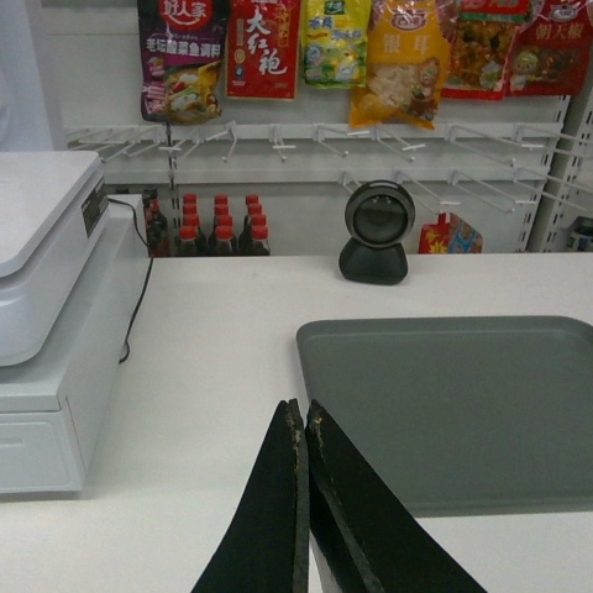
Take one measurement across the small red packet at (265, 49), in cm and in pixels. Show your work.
True size: about 13.6 cm
Opposite edges: (227, 48), (296, 50)
Size in the image = sqrt((296 - 227)^2 + (50 - 48)^2) = 69 px
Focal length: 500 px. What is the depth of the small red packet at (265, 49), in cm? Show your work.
Distance from the camera = focal length * true size / size in the image = 500 * 13.6 / 69 = 98.6 cm
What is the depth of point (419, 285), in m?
0.69
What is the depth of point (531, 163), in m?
1.16
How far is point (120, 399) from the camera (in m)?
0.48
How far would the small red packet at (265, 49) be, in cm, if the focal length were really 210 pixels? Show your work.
Distance from the camera = focal length * true size / size in the image = 210 * 13.6 / 69 = 41.4 cm
